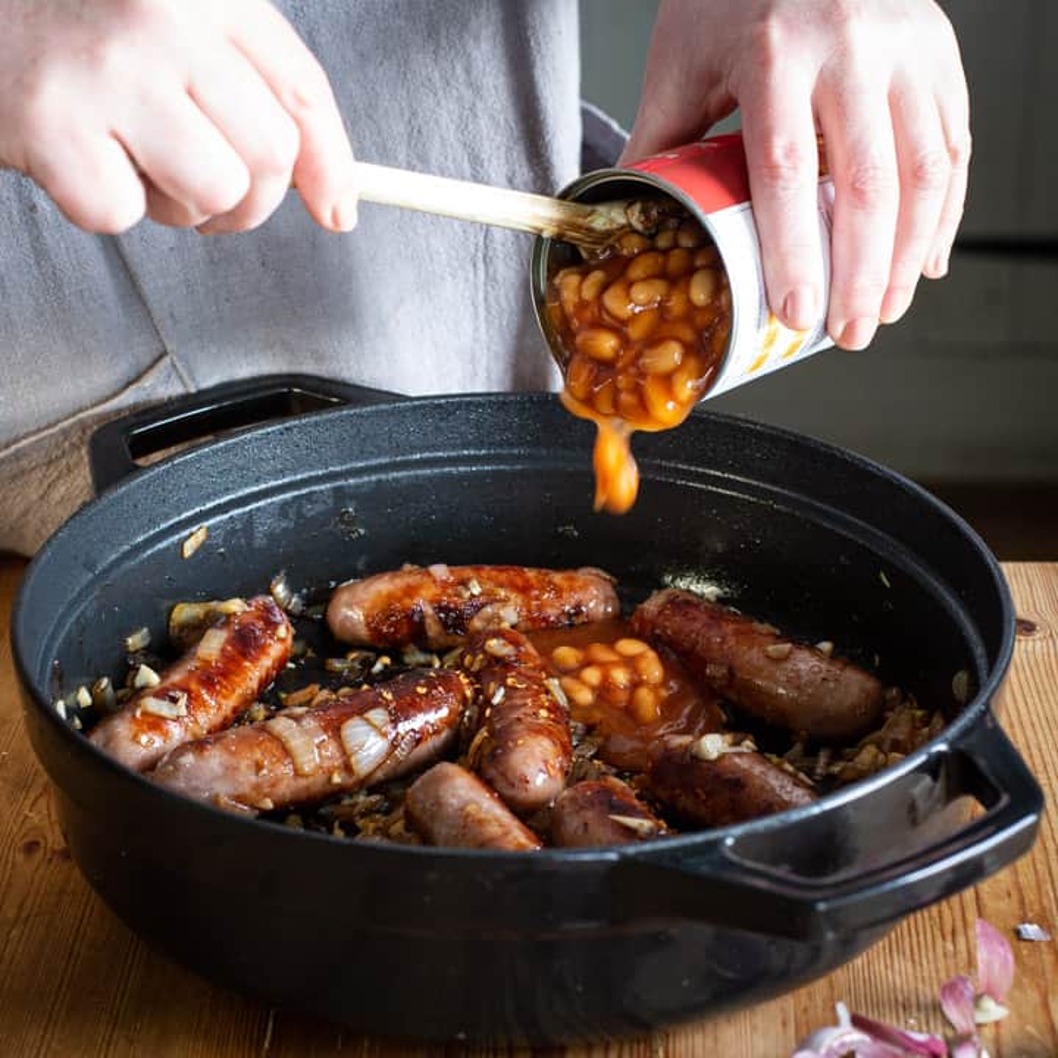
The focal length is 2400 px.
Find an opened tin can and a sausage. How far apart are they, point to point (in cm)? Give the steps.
Opened tin can: at (731, 234), depth ~ 73.7 cm
Sausage: at (322, 745), depth ~ 77.6 cm
Gap in the image plane ~ 20.6 cm
Depth gap = 77.6 - 73.7 = 3.9 cm
Total distance = sqrt(gap in the image plane**2 + depth gap**2) = sqrt(20.6**2 + 3.9**2) = 21.0 cm
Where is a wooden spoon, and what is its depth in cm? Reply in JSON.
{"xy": [503, 206], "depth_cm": 74.5}
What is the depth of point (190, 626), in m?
0.87
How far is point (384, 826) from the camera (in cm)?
77.0
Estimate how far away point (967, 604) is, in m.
0.79
